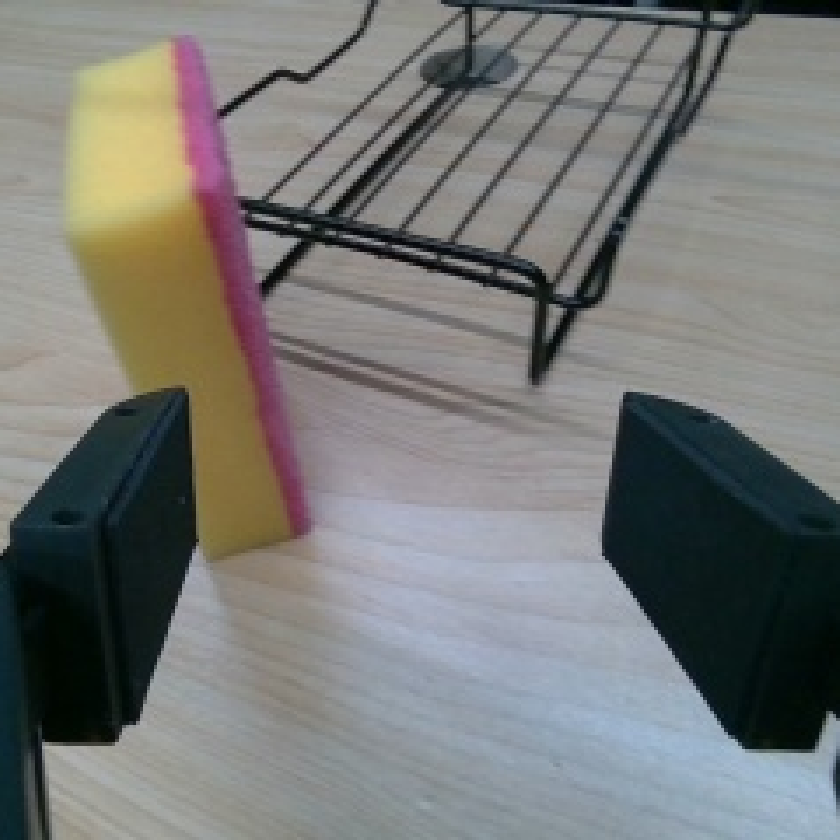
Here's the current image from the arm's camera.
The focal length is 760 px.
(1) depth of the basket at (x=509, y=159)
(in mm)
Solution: I'd estimate 324 mm.
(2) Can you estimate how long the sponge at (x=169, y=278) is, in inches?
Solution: around 4.8 in
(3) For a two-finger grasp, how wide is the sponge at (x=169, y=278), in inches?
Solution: I'd estimate 1.2 in.
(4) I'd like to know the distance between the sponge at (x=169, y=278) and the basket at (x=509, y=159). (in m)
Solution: Close to 0.229 m.
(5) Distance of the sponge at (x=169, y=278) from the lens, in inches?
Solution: About 5.5 in from the camera.
